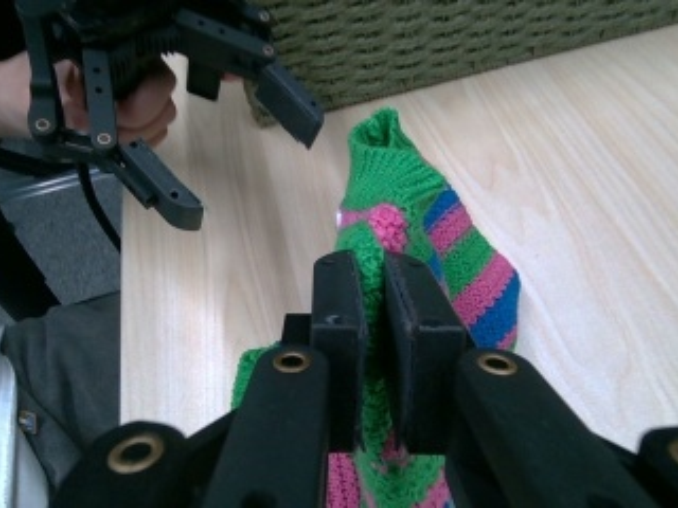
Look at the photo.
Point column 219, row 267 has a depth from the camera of 0.281m.
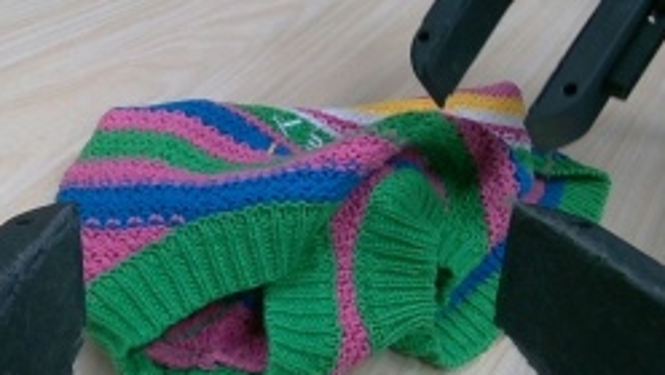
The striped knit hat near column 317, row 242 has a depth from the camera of 0.173m.
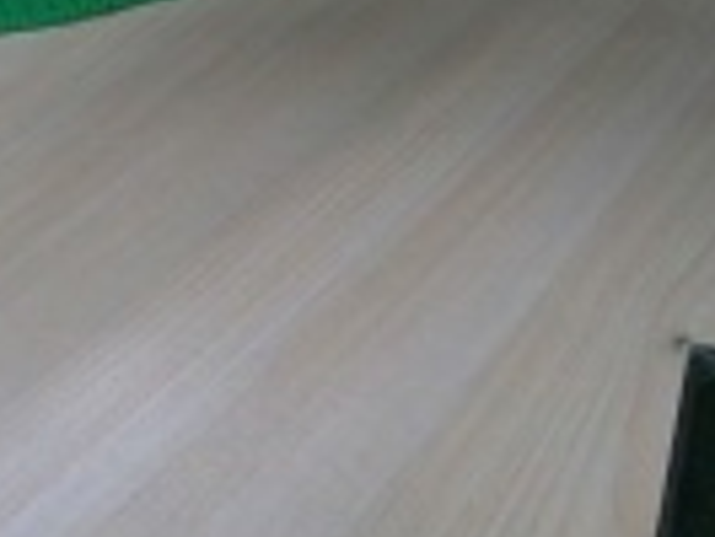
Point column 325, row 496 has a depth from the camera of 0.194m.
